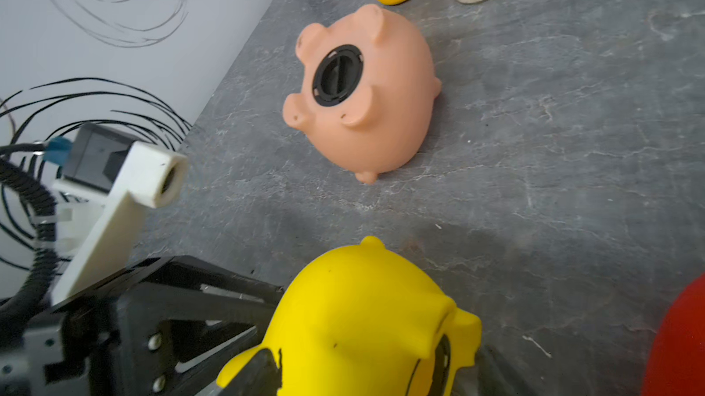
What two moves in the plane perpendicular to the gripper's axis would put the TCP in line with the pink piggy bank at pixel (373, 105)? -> left: 0.2 centimeters, up: 5.3 centimeters
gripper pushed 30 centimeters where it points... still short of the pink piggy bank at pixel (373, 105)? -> no
